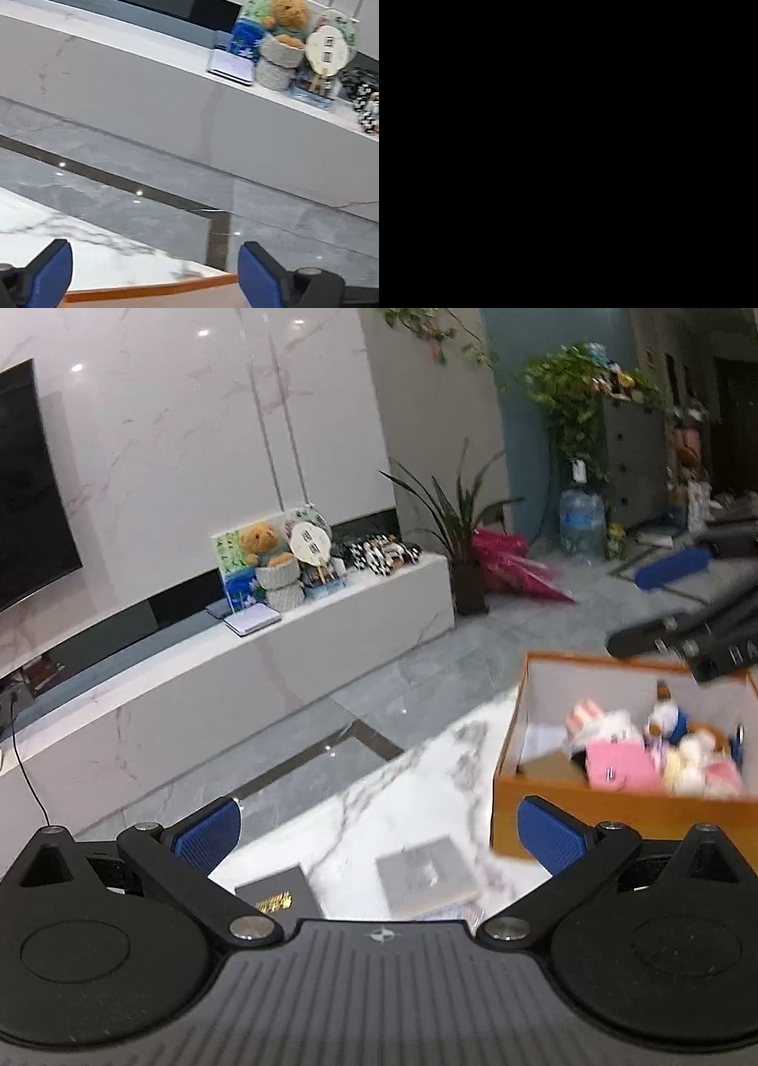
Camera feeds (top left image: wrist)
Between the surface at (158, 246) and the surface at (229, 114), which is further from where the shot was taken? the surface at (229, 114)
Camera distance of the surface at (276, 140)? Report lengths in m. about 1.35 metres
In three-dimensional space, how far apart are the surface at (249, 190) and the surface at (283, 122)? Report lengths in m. about 0.25 metres
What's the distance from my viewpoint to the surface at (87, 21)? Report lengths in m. about 1.36 metres
